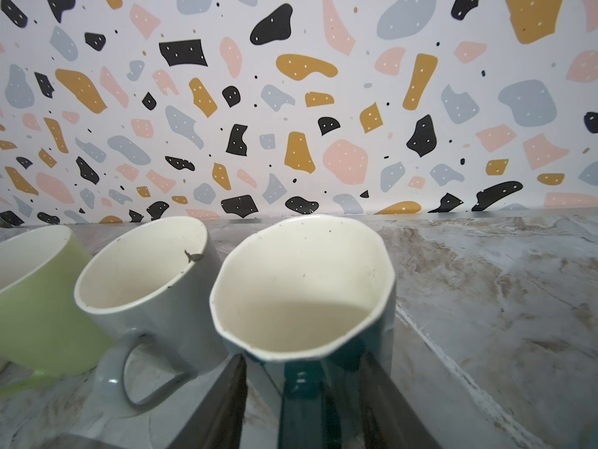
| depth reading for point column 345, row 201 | 356 millimetres |
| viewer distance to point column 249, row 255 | 130 millimetres |
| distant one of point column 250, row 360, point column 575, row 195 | Point column 575, row 195 |
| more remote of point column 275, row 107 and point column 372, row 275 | Point column 275, row 107 |
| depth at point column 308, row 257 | 142 millimetres |
